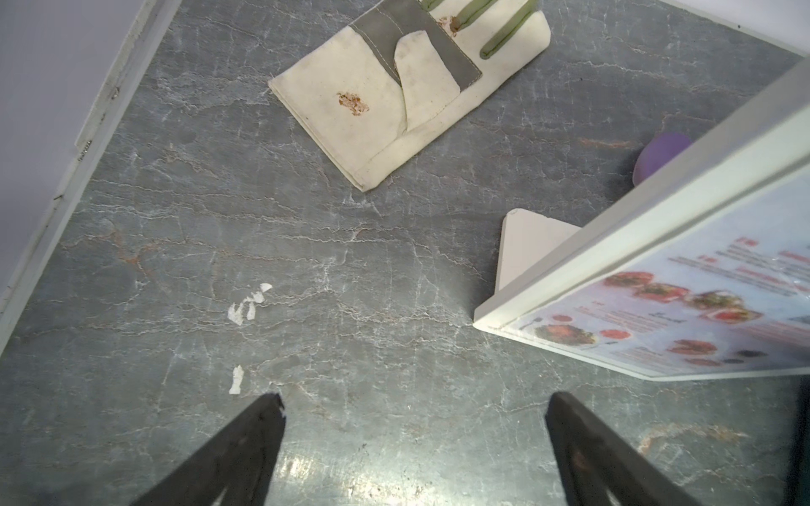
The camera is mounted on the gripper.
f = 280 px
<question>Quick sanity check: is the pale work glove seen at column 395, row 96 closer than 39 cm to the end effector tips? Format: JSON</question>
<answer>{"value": true}</answer>
